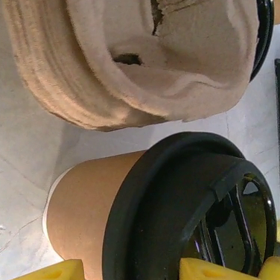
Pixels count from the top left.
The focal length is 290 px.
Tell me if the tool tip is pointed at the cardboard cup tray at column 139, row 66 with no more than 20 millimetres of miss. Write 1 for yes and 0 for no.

0

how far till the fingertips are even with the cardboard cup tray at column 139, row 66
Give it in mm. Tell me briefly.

Approximately 66 millimetres.

